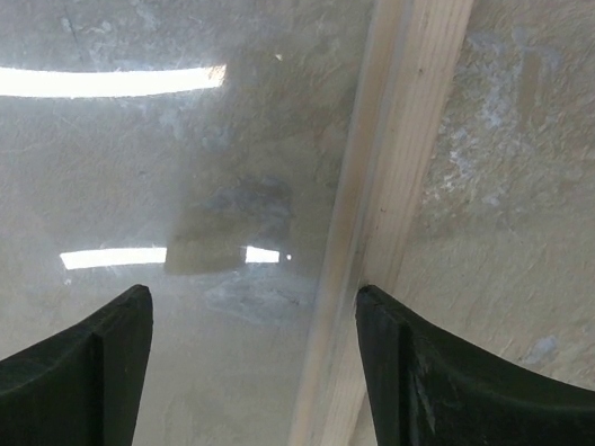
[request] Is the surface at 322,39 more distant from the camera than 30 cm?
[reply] No.
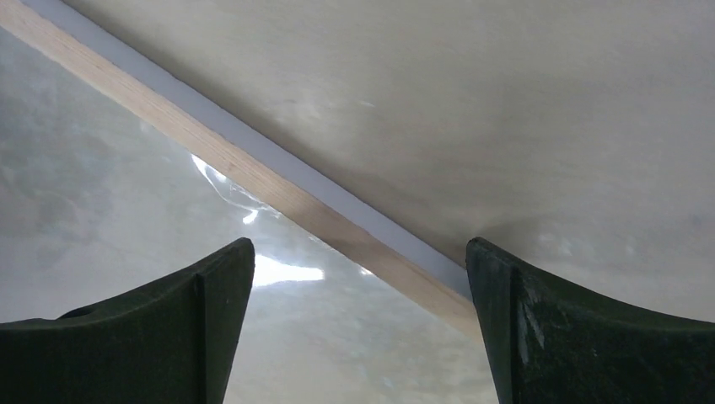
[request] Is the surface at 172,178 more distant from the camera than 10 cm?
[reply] Yes.
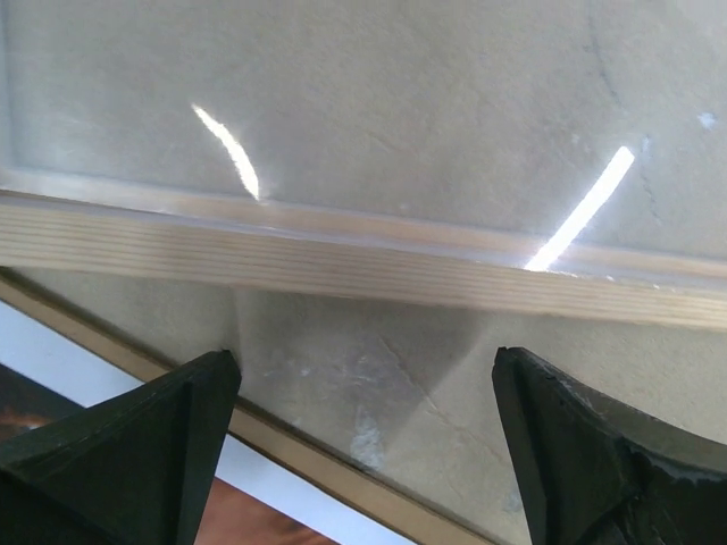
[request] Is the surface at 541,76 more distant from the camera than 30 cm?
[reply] No.
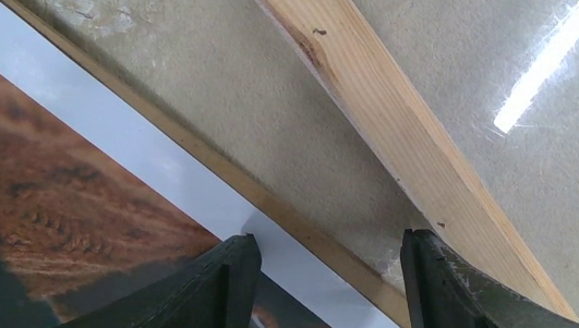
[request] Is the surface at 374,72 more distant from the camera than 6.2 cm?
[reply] Yes.
